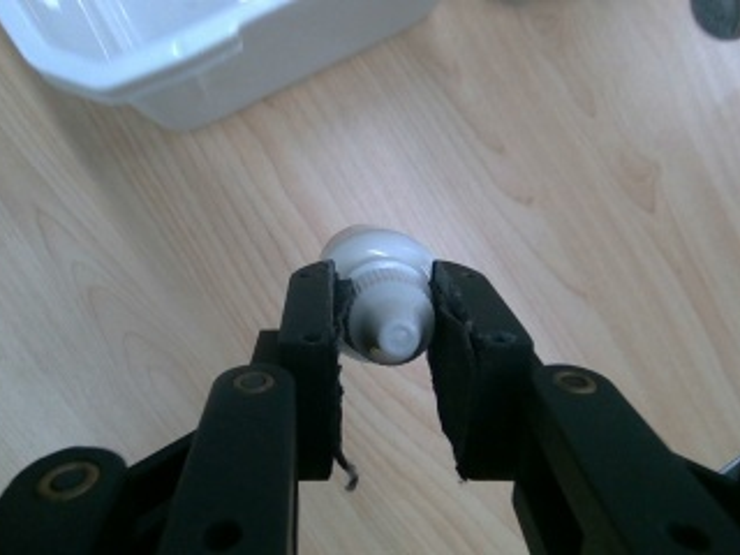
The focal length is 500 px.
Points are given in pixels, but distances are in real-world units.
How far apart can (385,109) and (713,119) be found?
19.5 centimetres

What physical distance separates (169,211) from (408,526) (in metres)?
0.219

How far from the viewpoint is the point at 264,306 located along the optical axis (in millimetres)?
263

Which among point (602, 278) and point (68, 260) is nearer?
point (68, 260)

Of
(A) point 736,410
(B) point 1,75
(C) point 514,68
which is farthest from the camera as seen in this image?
(A) point 736,410

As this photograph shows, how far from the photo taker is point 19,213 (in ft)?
0.780

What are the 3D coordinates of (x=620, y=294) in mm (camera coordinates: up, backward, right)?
(-10, -301, 146)

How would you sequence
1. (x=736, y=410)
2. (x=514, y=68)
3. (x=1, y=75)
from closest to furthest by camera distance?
(x=1, y=75) → (x=514, y=68) → (x=736, y=410)

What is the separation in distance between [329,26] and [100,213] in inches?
5.66

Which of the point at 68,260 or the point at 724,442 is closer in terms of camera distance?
the point at 68,260

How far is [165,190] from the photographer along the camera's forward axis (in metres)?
0.249

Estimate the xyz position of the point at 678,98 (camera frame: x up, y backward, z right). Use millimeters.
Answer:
(103, -296, 177)

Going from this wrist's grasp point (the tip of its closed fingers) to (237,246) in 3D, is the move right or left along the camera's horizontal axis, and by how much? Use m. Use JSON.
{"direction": "left", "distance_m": 0.072}

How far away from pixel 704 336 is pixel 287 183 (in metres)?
0.265

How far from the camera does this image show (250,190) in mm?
257

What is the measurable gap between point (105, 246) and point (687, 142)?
1.077ft

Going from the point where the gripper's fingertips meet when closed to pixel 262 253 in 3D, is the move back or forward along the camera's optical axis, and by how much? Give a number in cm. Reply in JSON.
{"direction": "forward", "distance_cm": 14.8}

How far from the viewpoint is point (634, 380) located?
1.009ft

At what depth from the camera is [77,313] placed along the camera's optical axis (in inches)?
9.72

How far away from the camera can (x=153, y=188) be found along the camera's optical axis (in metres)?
0.248

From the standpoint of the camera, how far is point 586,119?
0.286 meters

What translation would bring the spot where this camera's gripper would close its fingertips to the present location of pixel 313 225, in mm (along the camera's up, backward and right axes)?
(34, -151, -33)

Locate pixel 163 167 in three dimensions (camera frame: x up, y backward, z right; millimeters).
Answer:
(55, -248, -105)

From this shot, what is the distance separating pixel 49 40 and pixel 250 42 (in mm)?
53

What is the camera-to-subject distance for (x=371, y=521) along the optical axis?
285 mm

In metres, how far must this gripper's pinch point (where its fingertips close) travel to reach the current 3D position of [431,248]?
0.168

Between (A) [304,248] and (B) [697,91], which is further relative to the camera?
(B) [697,91]
